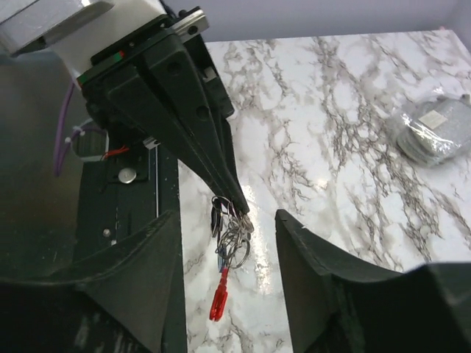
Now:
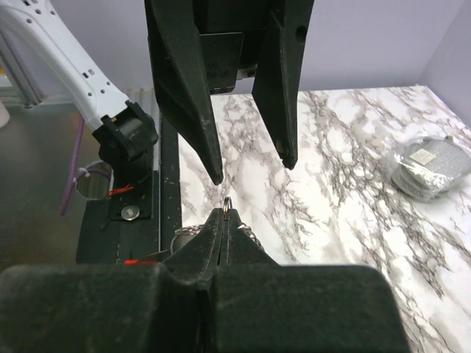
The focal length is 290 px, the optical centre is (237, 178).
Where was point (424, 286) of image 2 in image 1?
[413, 252]
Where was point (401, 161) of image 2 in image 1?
[409, 123]
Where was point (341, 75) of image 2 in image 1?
[356, 17]
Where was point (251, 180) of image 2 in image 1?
[250, 141]
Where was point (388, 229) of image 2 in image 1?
[385, 195]
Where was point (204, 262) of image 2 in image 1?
on the gripper
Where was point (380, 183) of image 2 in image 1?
[384, 146]
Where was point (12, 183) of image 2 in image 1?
[7, 143]
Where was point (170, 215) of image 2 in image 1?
[167, 176]
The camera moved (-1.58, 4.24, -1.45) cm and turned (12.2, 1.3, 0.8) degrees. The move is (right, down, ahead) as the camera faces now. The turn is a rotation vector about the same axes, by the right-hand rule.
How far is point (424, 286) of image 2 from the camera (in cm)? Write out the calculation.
In image 1: (413, 252)
Lens distortion: small
Corrected for the turn = (413, 252) rotated by (-12.2, -1.3, -0.8) degrees = (419, 318)
Shift in y = 318 - 286 = 32 px
Pixels from centre = 318 - 178 = 140 px
Depth = (focal length * move down - pixels from centre * move ahead) / shift = (290 * 4.24 - 140 * (-1.45)) / 32 = (1229.6 - (-203)) / 32 = 1432.6 / 32 = 44.8 cm
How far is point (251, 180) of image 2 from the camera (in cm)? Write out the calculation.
In image 1: (250, 141)
Lens distortion: small
Corrected for the turn = (250, 141) rotated by (-12.2, -1.3, -0.8) degrees = (243, 203)
Shift in y = 203 - 180 = 23 px
Pixels from centre = 203 - 178 = 25 px
Depth = (focal length * move down - pixels from centre * move ahead) / shift = (290 * 4.24 - 25 * (-1.45)) / 23 = (1229.6 - (-36.25)) / 23 = 1265.85 / 23 = 55.0 cm
